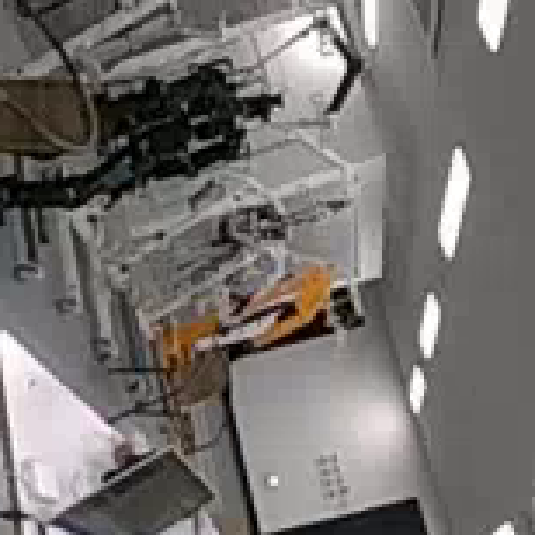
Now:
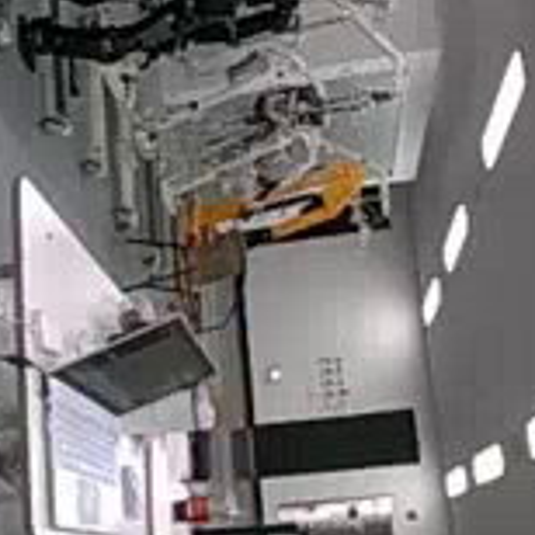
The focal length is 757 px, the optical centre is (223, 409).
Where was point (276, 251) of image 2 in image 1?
[258, 361]
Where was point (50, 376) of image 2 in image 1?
[48, 525]
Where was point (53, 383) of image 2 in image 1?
[52, 532]
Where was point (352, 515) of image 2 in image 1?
out of view
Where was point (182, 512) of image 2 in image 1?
out of view
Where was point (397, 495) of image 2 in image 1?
out of view
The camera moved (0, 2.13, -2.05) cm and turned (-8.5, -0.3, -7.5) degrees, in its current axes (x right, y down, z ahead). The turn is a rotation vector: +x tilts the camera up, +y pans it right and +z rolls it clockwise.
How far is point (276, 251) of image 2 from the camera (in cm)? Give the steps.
Match in image 1: (258, 361)
Lens distortion: small
Without the rotation = (258, 361) rotated by (8.5, 0.3, 7.5) degrees = (276, 252)
Parallax in y = 252 - 251 = 1 px, too small to triangulate
Estimated depth ≈ 820.9 cm
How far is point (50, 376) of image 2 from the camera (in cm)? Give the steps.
Match in image 1: (48, 525)
Lens distortion: small
Without the rotation = (48, 525) rotated by (8.5, 0.3, 7.5) degrees = (48, 389)
Parallax in y = 389 - 376 = 13 px
Pixels from centre = 389 - 409 = -20 px
Depth = (focal length * move down - pixels from centre * move ahead) / parallax = (757 * 2.13 - (-20) * (-2.05)) / 13 = (1612.41 - 41) / 13 = 1571.41 / 13 = 120.9 cm
